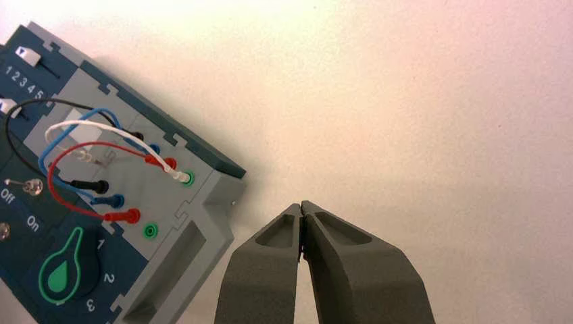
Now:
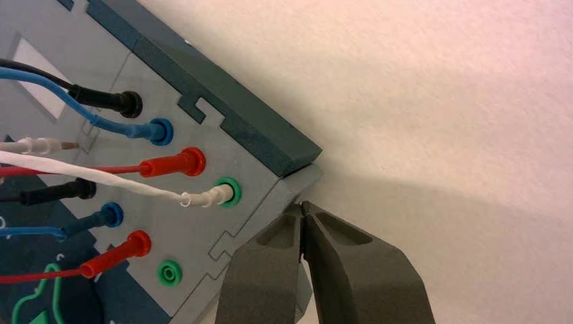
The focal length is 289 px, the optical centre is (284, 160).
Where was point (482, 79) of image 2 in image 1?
[296, 115]
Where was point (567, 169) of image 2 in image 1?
[342, 154]
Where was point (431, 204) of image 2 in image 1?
[281, 185]
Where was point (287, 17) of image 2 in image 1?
[196, 94]
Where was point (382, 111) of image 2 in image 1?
[249, 137]
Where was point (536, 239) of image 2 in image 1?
[336, 195]
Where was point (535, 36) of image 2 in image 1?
[315, 93]
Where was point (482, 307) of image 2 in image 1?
hidden
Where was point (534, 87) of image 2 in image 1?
[320, 116]
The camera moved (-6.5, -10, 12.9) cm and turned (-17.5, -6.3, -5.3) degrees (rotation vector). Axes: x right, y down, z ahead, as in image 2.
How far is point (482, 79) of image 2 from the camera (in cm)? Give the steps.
In image 1: (296, 115)
Lens distortion: small
With the camera's turn undone = (296, 115) rotated by (17.5, 6.3, 5.3) degrees = (340, 19)
Shift in x = 340 - 482 = -142 px
Pixels from centre = 340 - 284 = 56 px
Depth = (focal length * move right - pixels from centre * move ahead) / shift = (289 * (-6.5) - 56 * 12.9) / (-142) = (-1878.5 - 722.4) / (-142) = -2600.9 / (-142) = 18.3 cm
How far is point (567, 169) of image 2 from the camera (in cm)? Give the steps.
In image 1: (342, 154)
Lens distortion: small
With the camera's turn undone = (342, 154) rotated by (17.5, 6.3, 5.3) degrees = (385, 68)
Shift in x = 385 - 567 = -182 px
Pixels from centre = 385 - 284 = 101 px
Depth = (focal length * move right - pixels from centre * move ahead) / shift = (289 * (-6.5) - 101 * 12.9) / (-182) = (-1878.5 - 1302.9) / (-182) = -3181.4 / (-182) = 17.5 cm
